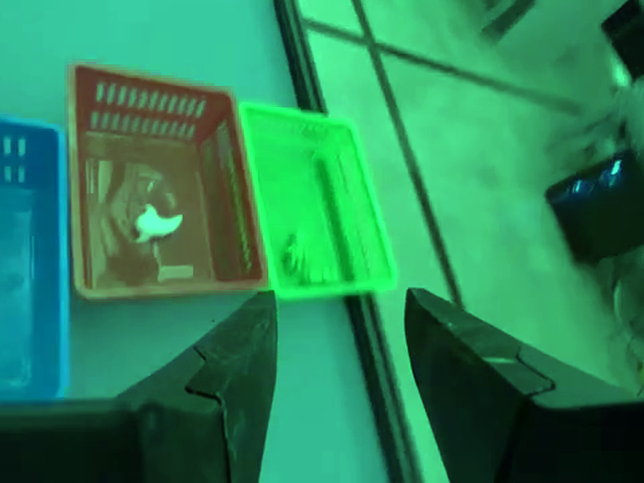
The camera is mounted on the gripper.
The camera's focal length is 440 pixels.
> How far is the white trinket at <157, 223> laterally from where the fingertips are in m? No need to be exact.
0.11 m left
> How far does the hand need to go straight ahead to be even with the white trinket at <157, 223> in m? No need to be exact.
0.19 m
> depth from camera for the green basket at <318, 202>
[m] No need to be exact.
0.40 m
